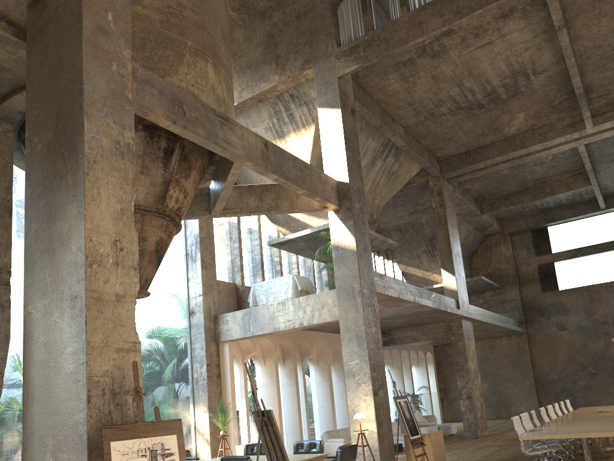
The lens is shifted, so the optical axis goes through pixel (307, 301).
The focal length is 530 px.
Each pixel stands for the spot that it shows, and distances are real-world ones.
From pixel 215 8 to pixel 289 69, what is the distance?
3.84 m

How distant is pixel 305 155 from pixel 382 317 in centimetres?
523

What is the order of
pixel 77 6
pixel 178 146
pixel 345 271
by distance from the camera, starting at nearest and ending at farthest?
1. pixel 77 6
2. pixel 178 146
3. pixel 345 271

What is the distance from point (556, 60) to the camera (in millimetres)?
13156

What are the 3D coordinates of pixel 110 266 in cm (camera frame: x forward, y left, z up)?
(523, 195, 35)

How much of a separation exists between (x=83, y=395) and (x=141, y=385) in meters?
0.62

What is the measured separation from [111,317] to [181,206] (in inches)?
177

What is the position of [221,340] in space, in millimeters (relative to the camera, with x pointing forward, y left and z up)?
(13692, 2220, -992)

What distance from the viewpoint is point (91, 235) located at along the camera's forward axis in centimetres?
511

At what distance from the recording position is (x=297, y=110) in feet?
44.3

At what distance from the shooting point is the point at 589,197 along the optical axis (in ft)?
76.6

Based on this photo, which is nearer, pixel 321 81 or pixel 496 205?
pixel 321 81

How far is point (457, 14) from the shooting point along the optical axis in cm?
1056

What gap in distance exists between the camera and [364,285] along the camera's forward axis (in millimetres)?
11264

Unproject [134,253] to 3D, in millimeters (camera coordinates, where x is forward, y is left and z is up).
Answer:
(5505, 1807, 509)

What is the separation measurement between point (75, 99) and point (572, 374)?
2386 cm

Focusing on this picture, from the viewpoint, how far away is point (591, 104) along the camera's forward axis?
15.4m

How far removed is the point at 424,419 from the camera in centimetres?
4322

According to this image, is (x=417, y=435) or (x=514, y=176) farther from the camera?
(x=514, y=176)

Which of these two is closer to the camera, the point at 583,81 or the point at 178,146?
the point at 178,146

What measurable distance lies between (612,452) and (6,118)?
42.2ft

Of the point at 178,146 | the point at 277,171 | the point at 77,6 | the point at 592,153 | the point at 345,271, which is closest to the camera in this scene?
the point at 77,6

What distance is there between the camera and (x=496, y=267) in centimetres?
2579
